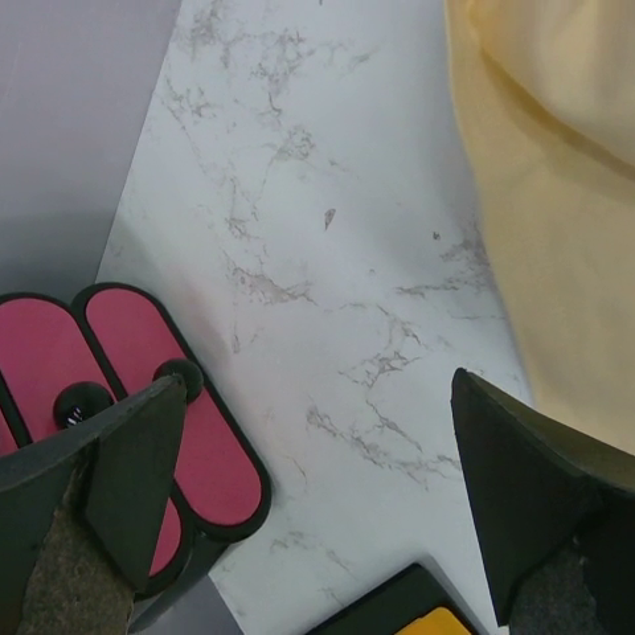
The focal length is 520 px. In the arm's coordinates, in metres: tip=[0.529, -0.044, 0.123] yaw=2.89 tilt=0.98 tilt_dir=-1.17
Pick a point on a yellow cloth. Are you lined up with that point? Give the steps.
Yellow cloth: pixel (610, 192)
Where the gripper would land if lowered vertically: (479, 333)
Error right in the image ~ 0.047 m
Error up in the image ~ 0.057 m
Image right, in the arm's axes = (cos(yaw), sin(yaw)) = (cos(2.89), sin(2.89)) = (-0.969, 0.249)
Image up, in the arm's axes = (-sin(yaw), cos(yaw)) = (-0.249, -0.969)
Move = error right * image right + error up * image up = 0.047 * (-0.969, 0.249) + 0.057 * (-0.249, -0.969) = (-0.060, -0.044) m
Target = tip + move = (0.529, -0.044) + (-0.060, -0.044) = (0.469, -0.088) m
Distance to move = sqrt((-0.060)**2 + (-0.044)**2) = 0.074 m
Lined up (within 0.02 m)? 0.074 >= 0.02, so no
